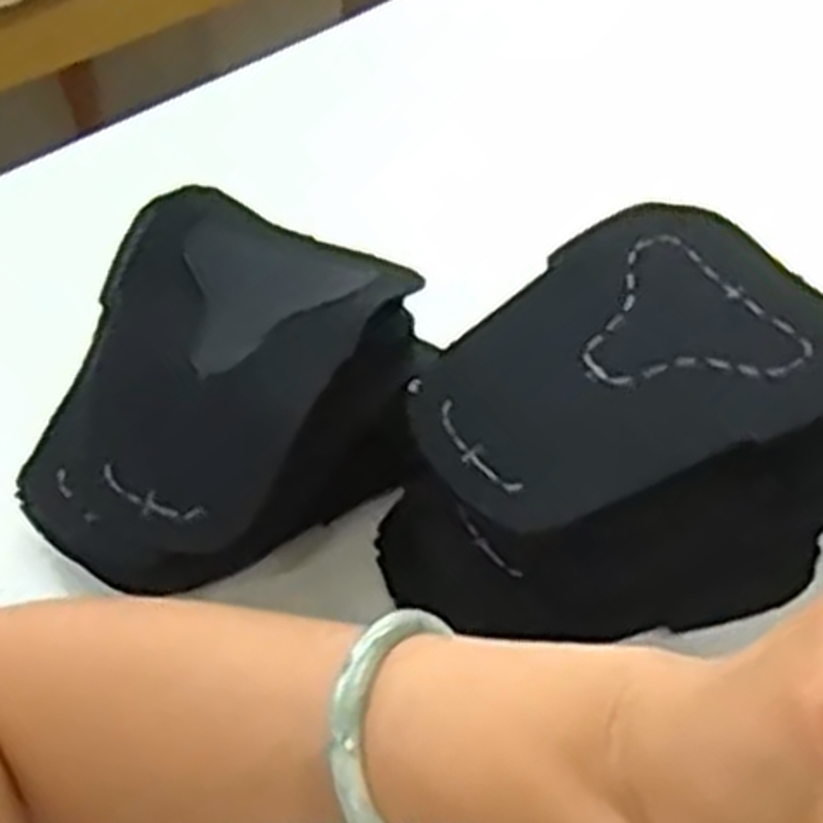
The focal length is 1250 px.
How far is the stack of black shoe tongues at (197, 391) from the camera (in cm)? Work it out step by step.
Endpoints: (287, 229), (127, 594)
Real size: about 14.5 cm
Size in the image = sqrt((287 - 127)^2 + (594 - 229)^2) = 399 px
Distance from the camera = focal length * real size / size in the image = 1250 * 14.5 / 399 = 45.4 cm
